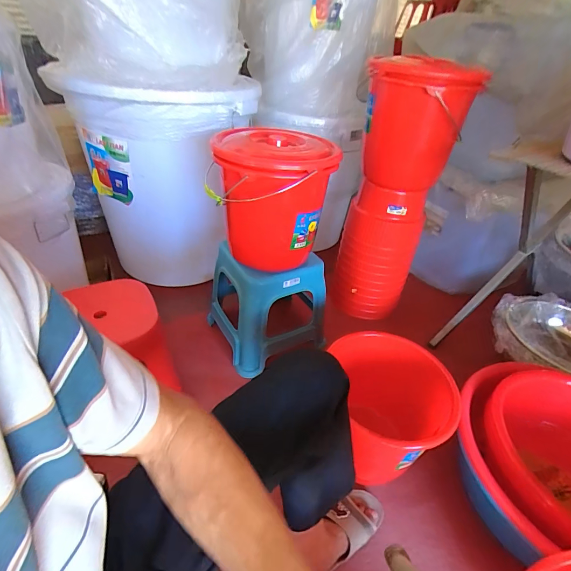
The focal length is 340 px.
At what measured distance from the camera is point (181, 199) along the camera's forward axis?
1059 mm

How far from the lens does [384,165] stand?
4.088 feet

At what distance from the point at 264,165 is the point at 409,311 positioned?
99.9cm

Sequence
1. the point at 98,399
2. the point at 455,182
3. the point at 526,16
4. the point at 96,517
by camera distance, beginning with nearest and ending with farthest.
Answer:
the point at 98,399 → the point at 96,517 → the point at 526,16 → the point at 455,182

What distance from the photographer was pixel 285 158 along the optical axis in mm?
765

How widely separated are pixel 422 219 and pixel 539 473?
76.4 centimetres

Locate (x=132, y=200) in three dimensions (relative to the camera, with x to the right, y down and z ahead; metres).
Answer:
(-0.498, -0.279, 1.104)

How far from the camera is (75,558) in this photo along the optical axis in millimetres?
282

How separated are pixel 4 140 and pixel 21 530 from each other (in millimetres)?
852

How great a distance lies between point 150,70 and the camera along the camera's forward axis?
874 mm

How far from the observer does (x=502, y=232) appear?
1.229 m

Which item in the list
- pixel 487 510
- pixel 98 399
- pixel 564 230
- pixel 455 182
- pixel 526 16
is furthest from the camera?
pixel 564 230

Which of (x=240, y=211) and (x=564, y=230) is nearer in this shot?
(x=240, y=211)

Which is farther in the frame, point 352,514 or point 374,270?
point 374,270

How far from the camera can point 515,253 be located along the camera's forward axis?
3.886ft

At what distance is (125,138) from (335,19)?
33.23 inches

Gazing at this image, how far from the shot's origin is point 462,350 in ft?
3.912

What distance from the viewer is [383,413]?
938mm

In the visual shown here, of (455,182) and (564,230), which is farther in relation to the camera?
(564,230)

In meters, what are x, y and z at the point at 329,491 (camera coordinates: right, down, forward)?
(0.076, 0.357, 0.586)

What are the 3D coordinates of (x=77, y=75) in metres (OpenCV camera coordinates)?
(-0.534, -0.541, 0.871)

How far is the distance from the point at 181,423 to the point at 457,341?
1137 mm

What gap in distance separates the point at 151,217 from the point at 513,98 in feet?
4.274
